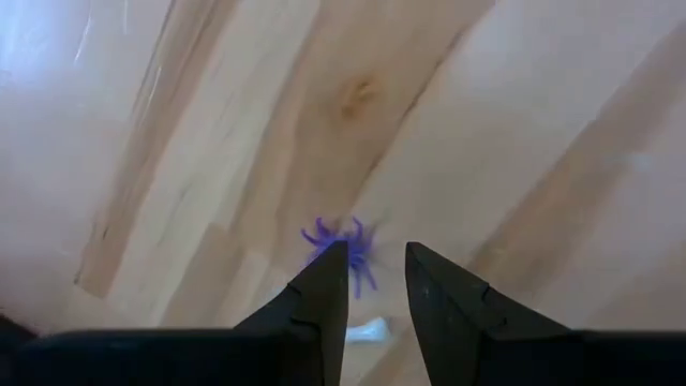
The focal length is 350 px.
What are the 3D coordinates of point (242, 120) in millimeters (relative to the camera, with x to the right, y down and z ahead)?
(-36, -26, 121)

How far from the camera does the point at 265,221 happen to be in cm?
13.2

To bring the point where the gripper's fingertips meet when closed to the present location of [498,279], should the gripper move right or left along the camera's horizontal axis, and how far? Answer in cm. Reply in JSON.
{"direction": "right", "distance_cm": 4.5}

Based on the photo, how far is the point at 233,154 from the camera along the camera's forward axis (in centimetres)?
12.6

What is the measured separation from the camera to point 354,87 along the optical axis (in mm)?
111

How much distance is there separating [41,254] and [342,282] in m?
0.157

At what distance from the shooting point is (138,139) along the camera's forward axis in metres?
0.130

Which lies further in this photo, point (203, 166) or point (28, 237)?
point (28, 237)

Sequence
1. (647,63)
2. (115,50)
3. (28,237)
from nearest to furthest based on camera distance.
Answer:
(647,63)
(115,50)
(28,237)

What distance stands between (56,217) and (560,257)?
20.1cm

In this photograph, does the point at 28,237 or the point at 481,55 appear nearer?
the point at 481,55

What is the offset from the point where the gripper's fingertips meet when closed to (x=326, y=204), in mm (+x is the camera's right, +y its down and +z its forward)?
(-17, -16, 16)

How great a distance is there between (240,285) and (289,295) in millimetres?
83

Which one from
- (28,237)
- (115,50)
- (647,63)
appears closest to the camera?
(647,63)

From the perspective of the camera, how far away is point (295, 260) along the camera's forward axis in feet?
0.445

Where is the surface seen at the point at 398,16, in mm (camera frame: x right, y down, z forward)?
(16, -54, 103)

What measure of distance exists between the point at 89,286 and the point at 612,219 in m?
0.213

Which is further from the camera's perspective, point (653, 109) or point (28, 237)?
point (28, 237)

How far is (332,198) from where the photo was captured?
4.92 inches

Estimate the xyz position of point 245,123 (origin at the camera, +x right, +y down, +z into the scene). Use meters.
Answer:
(-0.035, -0.025, 0.121)

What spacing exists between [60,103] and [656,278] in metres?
0.222

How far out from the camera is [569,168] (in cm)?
10.9

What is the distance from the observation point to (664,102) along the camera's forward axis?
0.325ft

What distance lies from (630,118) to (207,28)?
0.439 feet

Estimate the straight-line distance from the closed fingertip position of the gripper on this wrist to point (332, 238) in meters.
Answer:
0.025

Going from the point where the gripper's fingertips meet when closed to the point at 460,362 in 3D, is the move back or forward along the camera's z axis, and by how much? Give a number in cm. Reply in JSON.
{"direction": "back", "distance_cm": 4.2}

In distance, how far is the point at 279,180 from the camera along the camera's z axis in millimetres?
126
